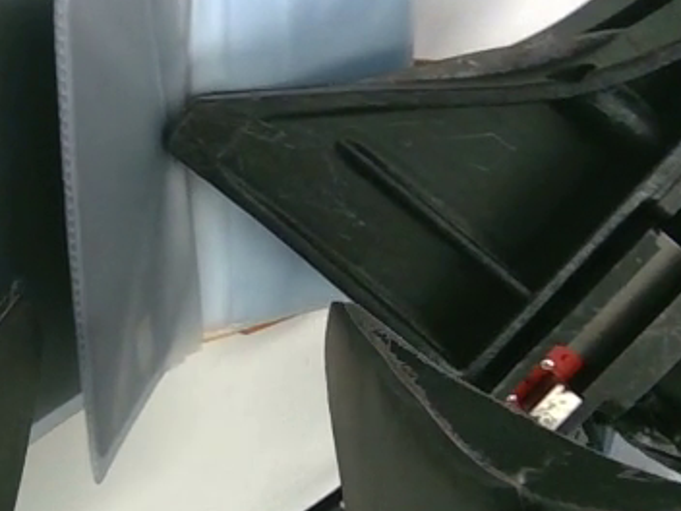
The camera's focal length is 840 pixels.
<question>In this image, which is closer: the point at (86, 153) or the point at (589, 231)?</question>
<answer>the point at (86, 153)</answer>
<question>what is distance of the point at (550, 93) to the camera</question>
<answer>6.7 inches</answer>
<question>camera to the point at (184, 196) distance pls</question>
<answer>7.4 inches</answer>
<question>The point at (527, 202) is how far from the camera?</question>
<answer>7.0 inches</answer>
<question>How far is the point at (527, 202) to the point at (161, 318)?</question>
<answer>3.2 inches</answer>
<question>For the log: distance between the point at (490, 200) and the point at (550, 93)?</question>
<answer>0.9 inches</answer>
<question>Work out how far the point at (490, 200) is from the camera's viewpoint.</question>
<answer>6.9 inches</answer>
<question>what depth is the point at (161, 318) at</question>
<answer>7.3 inches</answer>
